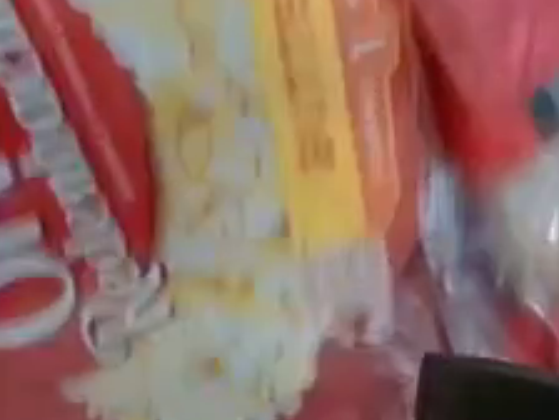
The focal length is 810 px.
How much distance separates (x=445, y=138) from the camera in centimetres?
16.5

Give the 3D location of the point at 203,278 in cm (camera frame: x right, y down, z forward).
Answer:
(-1.4, 1.2, 13.9)

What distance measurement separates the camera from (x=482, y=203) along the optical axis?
168 mm

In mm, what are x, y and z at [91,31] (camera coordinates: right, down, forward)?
(-30, -28, 124)

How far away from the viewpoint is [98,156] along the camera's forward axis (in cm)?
12.8

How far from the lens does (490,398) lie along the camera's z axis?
0.308ft

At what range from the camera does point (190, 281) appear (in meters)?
0.139

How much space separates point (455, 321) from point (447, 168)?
0.030 m

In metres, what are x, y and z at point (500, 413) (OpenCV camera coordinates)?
(0.023, 0.022, 0.092)

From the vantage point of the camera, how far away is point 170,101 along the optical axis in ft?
0.431

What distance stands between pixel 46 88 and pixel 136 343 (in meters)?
0.046

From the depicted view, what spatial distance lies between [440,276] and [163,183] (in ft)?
0.203

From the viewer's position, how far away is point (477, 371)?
0.318 ft

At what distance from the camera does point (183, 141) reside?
13.4 cm

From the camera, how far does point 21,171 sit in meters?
0.124
